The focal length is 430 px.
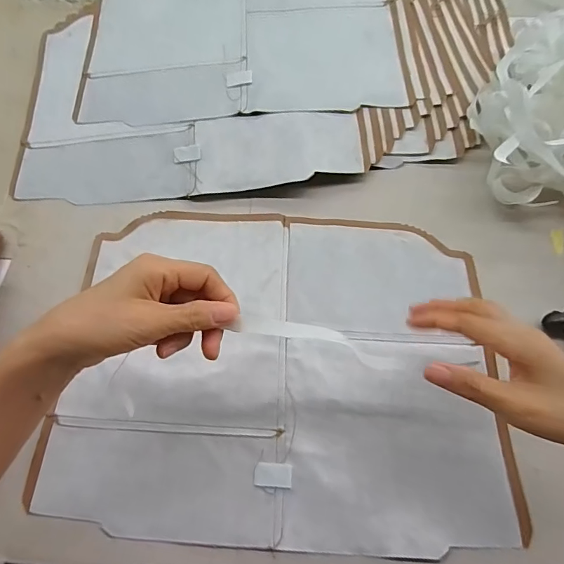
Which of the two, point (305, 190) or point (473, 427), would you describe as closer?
point (473, 427)

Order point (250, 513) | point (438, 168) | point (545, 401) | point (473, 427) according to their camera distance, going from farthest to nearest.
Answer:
point (438, 168)
point (473, 427)
point (250, 513)
point (545, 401)

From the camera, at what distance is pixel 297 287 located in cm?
45.1

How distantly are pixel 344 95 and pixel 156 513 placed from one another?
492mm

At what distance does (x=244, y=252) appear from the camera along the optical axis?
0.47 m

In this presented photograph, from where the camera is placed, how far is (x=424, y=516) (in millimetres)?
371

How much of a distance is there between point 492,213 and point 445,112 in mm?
140

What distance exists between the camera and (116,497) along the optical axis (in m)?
0.37

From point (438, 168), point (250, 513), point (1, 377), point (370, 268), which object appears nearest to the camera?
point (1, 377)

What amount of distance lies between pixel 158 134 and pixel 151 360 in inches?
10.82

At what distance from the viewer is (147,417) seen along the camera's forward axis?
1.306ft

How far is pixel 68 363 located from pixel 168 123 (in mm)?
356

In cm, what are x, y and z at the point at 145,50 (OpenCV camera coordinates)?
(-18.7, -31.5, 56.7)

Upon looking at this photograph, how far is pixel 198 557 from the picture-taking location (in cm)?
34.9

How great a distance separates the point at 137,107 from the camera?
1.728 ft

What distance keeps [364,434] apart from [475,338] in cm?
14.8

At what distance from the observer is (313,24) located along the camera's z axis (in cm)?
56.9

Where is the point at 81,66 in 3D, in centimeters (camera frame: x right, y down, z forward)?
(-27.5, -29.4, 56.2)

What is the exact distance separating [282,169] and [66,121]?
28.6cm

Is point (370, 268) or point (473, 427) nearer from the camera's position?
point (473, 427)

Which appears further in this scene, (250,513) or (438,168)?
(438,168)

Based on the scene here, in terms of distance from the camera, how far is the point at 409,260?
0.47 metres

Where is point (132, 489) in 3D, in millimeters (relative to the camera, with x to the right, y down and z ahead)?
(-134, 185, 374)
